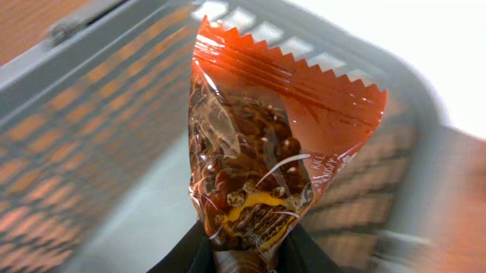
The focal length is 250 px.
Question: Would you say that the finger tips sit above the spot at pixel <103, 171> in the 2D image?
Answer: no

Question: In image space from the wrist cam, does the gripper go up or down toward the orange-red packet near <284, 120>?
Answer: up

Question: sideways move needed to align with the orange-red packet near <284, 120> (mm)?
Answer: right by 13

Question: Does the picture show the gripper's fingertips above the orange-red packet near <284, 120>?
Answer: no

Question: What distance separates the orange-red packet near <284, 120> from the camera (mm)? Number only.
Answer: 76

